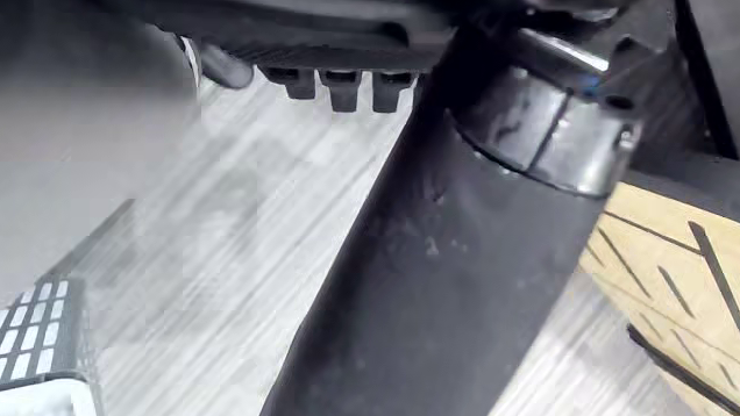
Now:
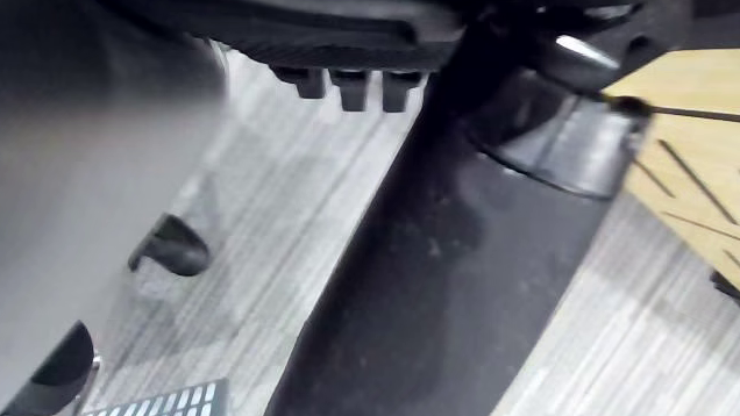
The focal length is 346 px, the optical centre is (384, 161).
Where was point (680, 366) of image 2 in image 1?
[592, 405]
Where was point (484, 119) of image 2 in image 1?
on the gripper
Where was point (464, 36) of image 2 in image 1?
on the gripper
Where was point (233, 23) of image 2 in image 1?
on the gripper
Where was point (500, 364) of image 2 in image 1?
on the gripper
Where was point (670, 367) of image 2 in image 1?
[584, 405]
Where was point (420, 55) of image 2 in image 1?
on the gripper
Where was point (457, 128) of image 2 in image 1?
on the gripper
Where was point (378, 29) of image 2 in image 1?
on the gripper
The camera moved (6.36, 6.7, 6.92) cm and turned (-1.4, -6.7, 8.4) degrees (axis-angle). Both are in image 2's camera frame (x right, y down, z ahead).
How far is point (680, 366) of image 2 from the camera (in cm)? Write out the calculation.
Match in image 1: (592, 405)
Lens distortion: small
Corrected for the turn = (592, 405) rotated by (1.4, 6.7, -8.4) degrees = (684, 375)
Parallax in y = 375 − 366 = 9 px, too small to triangulate
Estimated depth ≈ 119.9 cm
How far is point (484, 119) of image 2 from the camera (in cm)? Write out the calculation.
Match in image 1: it moves with the camera, so can't triangulate
Estimated depth ≈ 5.6 cm
